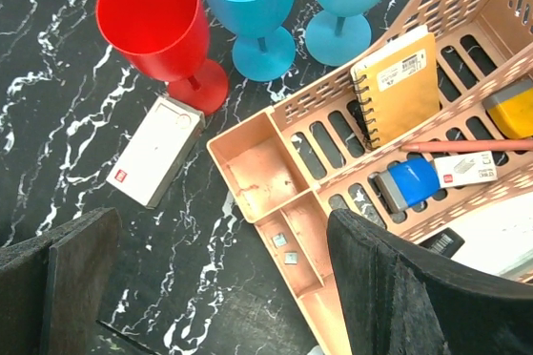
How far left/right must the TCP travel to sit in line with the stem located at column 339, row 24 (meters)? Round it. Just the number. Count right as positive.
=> +0.12
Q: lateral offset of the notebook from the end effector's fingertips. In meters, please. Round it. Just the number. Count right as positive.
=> +0.15
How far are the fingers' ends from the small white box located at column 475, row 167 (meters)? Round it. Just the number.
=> 0.32
